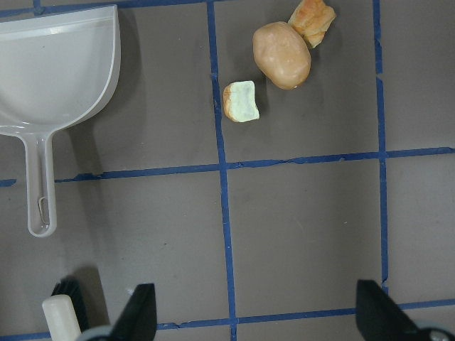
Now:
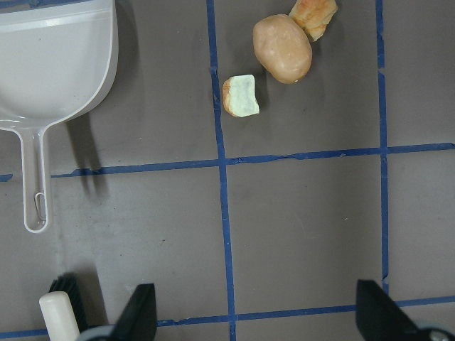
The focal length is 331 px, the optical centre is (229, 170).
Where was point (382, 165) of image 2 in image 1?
[381, 169]
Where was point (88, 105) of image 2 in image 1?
[91, 111]
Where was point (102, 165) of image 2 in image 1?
[105, 170]
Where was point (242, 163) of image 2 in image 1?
[243, 167]
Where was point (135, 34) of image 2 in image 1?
[137, 41]
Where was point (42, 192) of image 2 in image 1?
[46, 197]
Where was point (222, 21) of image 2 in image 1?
[223, 28]
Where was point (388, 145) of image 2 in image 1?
[387, 149]
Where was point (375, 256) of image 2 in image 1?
[374, 259]
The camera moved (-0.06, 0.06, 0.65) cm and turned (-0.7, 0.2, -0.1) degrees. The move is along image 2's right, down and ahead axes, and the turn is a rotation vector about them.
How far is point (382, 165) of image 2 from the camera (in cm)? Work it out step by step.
Match in image 1: (381, 169)
Lens distortion: small
Corrected for the turn = (381, 169) rotated by (0.7, -0.2, 0.1) degrees = (380, 165)
Disparity in x = 380 - 382 = -2 px, too small to triangulate
Depth by eye ≈ 48.3 cm
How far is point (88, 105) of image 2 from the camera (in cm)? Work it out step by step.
Match in image 1: (91, 111)
Lens distortion: small
Corrected for the turn = (91, 111) rotated by (0.7, -0.2, 0.1) degrees = (89, 106)
Disparity in x = 89 - 88 = 1 px, too small to triangulate
Depth by eye ≈ 42.0 cm
